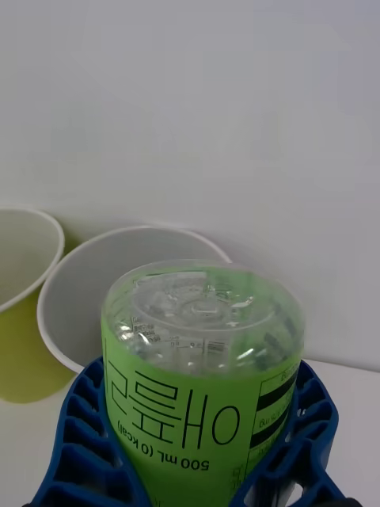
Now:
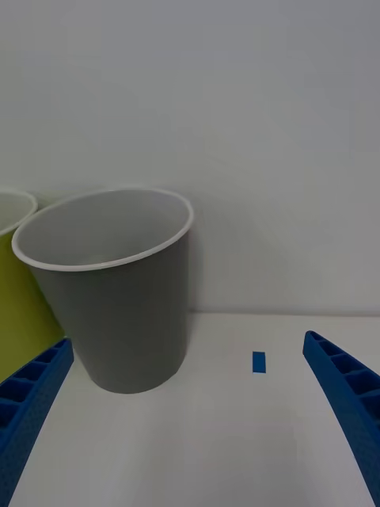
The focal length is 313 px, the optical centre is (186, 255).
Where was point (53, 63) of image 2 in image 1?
[97, 90]
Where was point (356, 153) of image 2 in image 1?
out of view
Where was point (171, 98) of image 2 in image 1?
[237, 150]
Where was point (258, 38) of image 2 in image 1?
[367, 97]
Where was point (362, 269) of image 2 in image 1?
out of view
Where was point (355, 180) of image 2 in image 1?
out of view
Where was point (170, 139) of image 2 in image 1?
[228, 192]
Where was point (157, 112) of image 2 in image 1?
[217, 161]
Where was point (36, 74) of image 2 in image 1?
[76, 100]
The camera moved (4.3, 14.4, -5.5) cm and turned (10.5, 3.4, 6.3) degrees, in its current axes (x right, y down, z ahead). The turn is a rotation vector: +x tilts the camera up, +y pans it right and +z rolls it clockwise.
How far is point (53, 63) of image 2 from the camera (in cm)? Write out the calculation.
Match in image 1: (97, 90)
Lens distortion: small
Corrected for the turn = (97, 90) rotated by (-10.5, -3.4, -6.3) degrees = (70, 166)
Shift in y = 166 - 63 = 103 px
Pixels from centre = 166 - 255 = -89 px
Depth = (focal length * move down - pixels from centre * move ahead) / shift = (313 * 14.4 - (-89) * (-5.5)) / 103 = (4507.2 - 489.5) / 103 = 4017.7 / 103 = 39.0 cm
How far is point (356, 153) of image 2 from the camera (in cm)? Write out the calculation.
Match in image 1: out of view, so can't triangulate
Depth ≈ 38.5 cm
